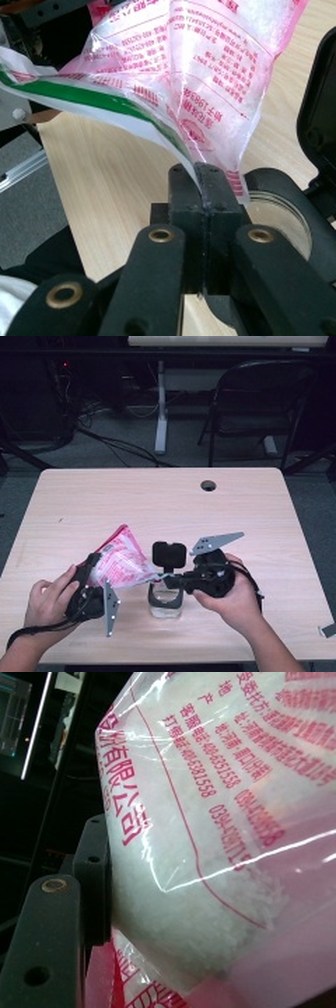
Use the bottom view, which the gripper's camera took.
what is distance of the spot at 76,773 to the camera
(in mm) 1469 mm
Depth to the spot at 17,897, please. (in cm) 150.2 cm
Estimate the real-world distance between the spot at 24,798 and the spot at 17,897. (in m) 0.540 m
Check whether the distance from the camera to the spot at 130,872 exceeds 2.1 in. Yes
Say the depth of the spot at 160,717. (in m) 0.103 m
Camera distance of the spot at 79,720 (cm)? 111.5 cm
